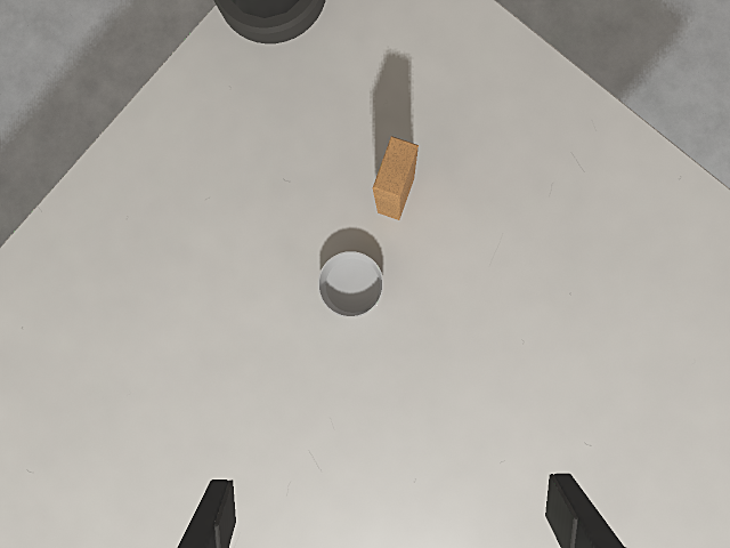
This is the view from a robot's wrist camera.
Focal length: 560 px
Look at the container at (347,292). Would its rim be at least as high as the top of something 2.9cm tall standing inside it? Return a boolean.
False
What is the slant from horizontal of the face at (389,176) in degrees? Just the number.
0
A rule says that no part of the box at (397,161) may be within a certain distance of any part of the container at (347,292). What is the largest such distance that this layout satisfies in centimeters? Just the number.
3.5
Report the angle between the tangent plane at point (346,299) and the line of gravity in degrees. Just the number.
90
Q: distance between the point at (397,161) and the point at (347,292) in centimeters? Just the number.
12.5
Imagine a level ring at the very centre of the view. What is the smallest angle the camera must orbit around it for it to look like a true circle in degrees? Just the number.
5
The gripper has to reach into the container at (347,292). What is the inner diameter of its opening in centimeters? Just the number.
4.6
